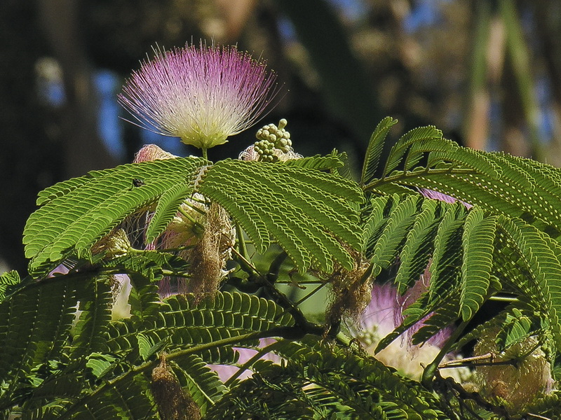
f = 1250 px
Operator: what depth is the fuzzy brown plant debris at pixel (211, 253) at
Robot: Close to 35.9 centimetres.
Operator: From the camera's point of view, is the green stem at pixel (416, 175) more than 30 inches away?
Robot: No.
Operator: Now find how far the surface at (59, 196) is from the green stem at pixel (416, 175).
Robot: They're about 11.1 centimetres apart.
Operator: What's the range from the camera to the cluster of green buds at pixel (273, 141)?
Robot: It's 38.9 centimetres away.
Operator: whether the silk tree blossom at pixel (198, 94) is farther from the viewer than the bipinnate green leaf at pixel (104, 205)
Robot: Yes.
